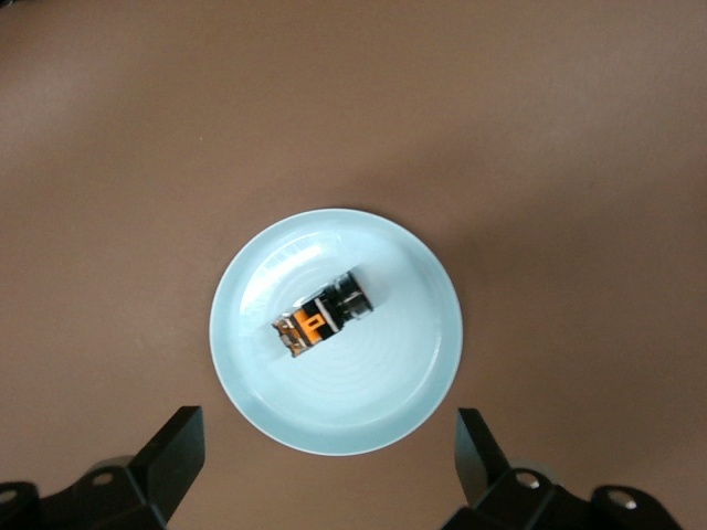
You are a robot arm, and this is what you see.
> Give me the depth of the point at [324, 315]. I need it in centimetres.
I'd estimate 29.4cm.
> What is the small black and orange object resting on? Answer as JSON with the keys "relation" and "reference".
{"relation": "on", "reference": "pale blue plate"}
> From the camera, how far is the pale blue plate at [409, 377], in centimetres?
33.0cm, roughly.
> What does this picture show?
A small black and orange object lies on a pale blue plate on a brown surface, with two black gripper fingers at the bottom of the view.
> dist the point at [324, 315] to the pale blue plate at [409, 377], in centimetres?
It comes to 8.9cm.
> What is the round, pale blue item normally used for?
Serving or holding food
